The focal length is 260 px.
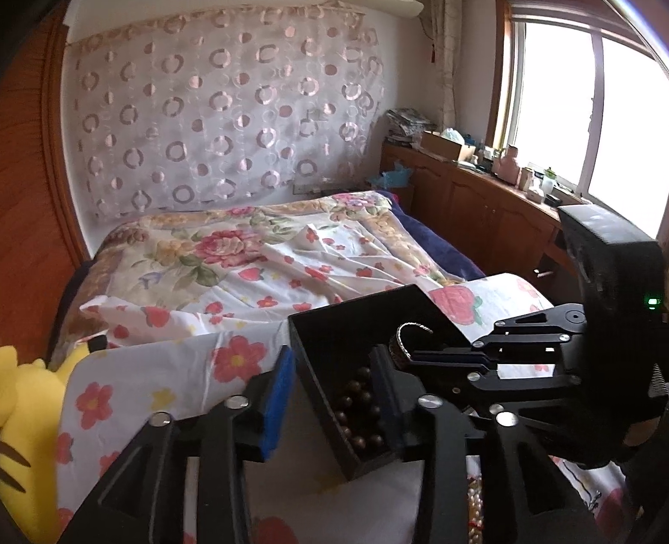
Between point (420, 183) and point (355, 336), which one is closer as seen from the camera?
point (355, 336)

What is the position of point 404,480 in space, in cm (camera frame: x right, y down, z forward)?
(5.3, 15.4, 14.5)

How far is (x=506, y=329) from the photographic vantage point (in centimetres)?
15.2

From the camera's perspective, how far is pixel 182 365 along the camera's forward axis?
0.21 meters

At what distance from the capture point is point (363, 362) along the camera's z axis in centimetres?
22.8

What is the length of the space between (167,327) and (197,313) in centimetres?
16.3

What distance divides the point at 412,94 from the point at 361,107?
0.54 m

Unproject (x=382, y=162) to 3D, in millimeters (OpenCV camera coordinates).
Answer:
(400, -929, 2074)

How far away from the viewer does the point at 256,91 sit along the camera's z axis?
1.41 m

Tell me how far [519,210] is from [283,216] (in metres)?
1.18

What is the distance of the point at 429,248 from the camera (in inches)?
39.74

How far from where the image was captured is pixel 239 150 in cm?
161.2

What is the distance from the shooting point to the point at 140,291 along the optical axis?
63.5 centimetres

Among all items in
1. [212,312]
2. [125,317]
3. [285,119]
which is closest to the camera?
[125,317]

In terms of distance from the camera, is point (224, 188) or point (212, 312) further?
point (224, 188)

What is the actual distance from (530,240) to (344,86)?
159.9 cm

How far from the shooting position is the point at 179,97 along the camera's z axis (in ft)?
3.97

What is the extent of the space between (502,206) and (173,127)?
2056 mm

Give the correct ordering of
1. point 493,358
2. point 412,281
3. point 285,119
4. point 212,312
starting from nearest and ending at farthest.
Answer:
1. point 493,358
2. point 212,312
3. point 412,281
4. point 285,119

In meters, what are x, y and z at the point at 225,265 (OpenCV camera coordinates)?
(-0.349, -0.023, 0.798)

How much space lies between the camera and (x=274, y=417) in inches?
3.07

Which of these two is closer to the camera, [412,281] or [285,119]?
[412,281]

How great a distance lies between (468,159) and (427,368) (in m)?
1.78
